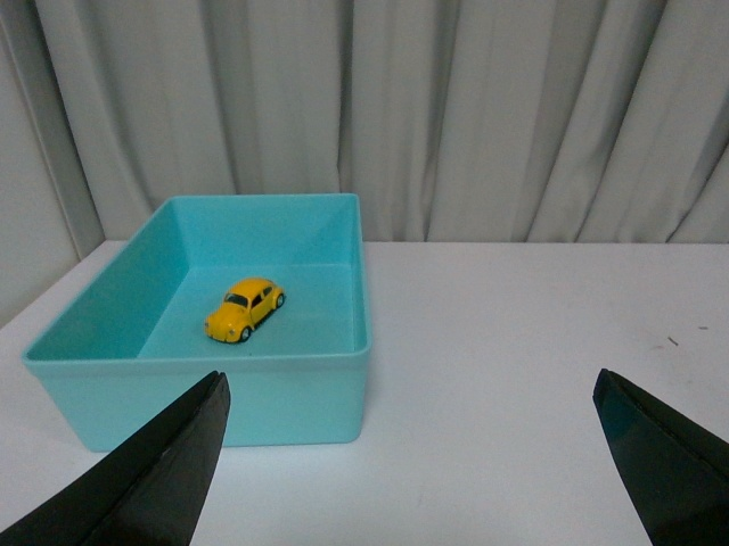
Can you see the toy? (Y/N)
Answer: Y
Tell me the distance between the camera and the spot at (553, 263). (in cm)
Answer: Its depth is about 69 cm.
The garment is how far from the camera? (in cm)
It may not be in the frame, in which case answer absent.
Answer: absent
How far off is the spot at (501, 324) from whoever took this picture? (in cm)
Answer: Its depth is about 55 cm.
